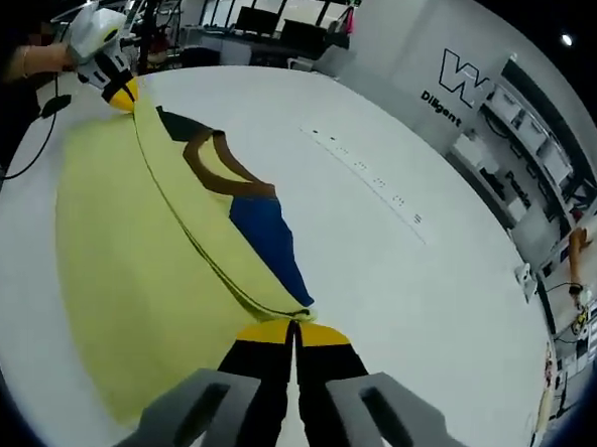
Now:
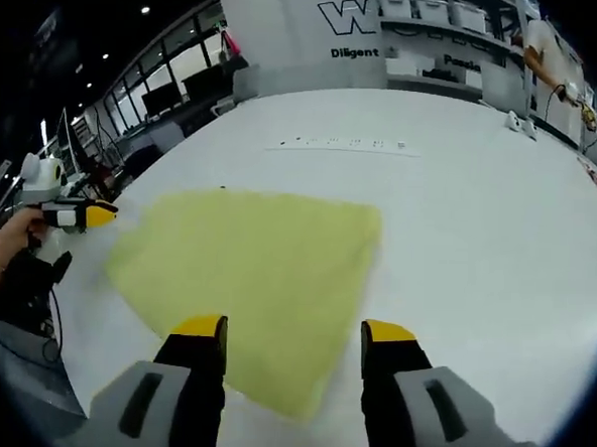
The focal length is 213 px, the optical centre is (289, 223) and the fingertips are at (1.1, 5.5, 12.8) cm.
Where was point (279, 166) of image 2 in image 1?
[294, 151]
